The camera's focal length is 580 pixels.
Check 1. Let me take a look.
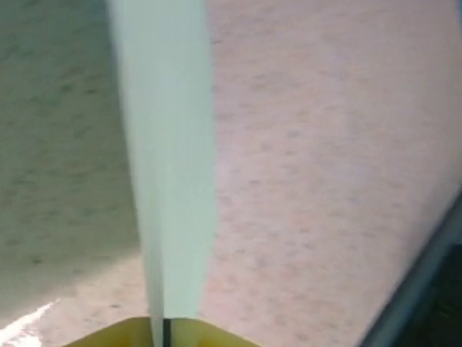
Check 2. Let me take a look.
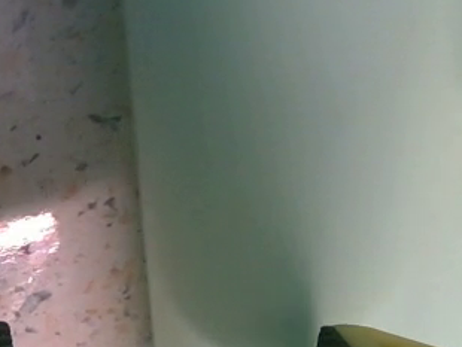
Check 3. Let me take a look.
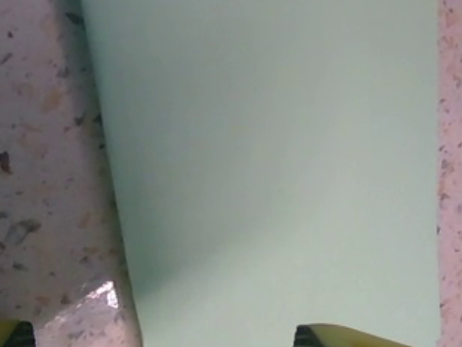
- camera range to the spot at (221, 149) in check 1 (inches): 11.5
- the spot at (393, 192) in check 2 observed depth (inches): 4.5
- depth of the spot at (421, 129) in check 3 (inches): 6.2
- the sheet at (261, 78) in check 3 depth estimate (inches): 4.7
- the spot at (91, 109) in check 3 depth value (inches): 3.8
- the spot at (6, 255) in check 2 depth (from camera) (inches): 3.9
